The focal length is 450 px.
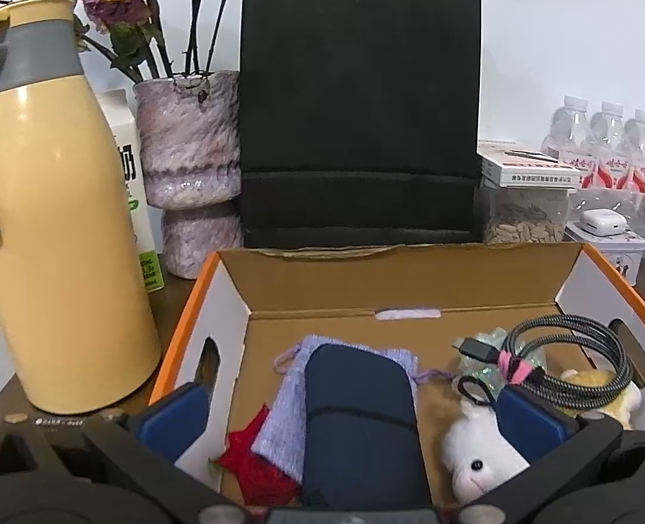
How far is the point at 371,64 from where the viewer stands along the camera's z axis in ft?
1.377

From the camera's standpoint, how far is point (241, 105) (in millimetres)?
445

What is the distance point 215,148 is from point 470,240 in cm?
29.9

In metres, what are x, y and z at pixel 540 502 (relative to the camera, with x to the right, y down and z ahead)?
(0.035, 0.039, 0.058)

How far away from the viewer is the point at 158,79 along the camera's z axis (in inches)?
16.29

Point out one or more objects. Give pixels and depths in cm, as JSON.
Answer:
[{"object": "open cardboard box", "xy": [401, 282], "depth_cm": 37.1}, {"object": "navy blue case", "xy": [362, 430], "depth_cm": 23.3}, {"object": "red star", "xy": [251, 459], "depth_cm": 22.2}, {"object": "lilac pouch", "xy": [288, 418], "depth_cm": 24.3}, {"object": "yellow thermos jug", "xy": [49, 222], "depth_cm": 25.5}]

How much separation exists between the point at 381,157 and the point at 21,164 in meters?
0.343

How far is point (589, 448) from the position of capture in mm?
72

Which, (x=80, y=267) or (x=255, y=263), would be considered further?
(x=255, y=263)

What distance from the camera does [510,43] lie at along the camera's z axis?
0.489 m

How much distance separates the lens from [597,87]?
49.7cm

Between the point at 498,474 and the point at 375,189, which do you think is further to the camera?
the point at 375,189

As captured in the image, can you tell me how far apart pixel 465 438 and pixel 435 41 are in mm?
369

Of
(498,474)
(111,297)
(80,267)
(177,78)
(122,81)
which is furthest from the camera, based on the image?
(122,81)

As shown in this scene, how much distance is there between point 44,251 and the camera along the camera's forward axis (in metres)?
0.258

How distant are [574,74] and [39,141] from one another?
61.0 centimetres

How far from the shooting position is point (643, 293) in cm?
45.2

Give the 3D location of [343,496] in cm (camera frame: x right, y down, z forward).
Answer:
(0.9, 11.3, 19.2)
